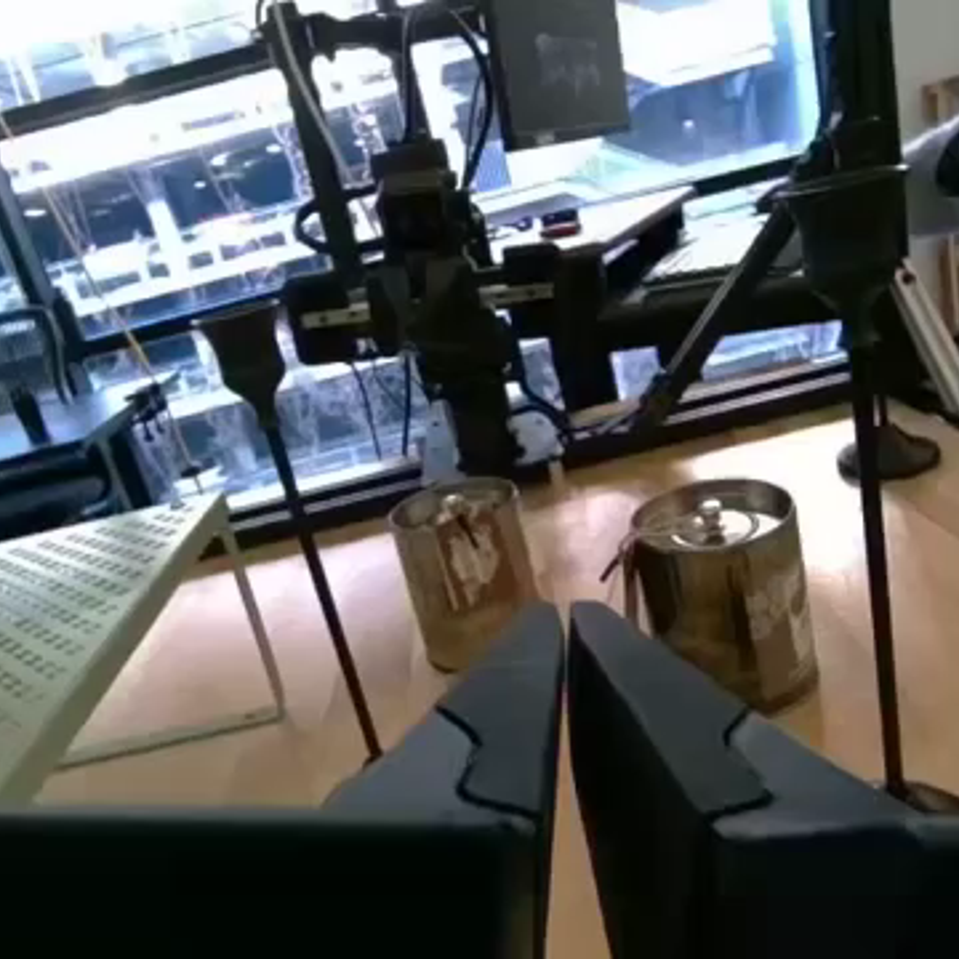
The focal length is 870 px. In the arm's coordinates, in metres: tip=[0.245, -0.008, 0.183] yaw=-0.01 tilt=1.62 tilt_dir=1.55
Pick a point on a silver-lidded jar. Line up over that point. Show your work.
Silver-lidded jar: pixel (715, 568)
Going straight down, the gripper lands: below the picture
Gap right in the picture: about 0.069 m
Gap up in the picture: about 0.245 m
Picture right, in the arm's axes = (cos(yaw), sin(yaw)) = (cos(-0.01), sin(-0.01)) = (1.000, -0.010)
Picture up, in the arm's axes = (-sin(yaw), cos(yaw)) = (0.010, 1.000)
Move = gap right * picture right + gap up * picture up = 0.069 * (1.000, -0.010) + 0.245 * (0.010, 1.000) = (0.071, 0.244) m
New position = tip + move = (0.245, -0.008) + (0.071, 0.244) = (0.316, 0.236) m
Distance to move = sqrt(0.071^2 + 0.244^2) = 0.254 m
Lined up to begin with (within 0.02 m)? 0.254 >= 0.02, so no
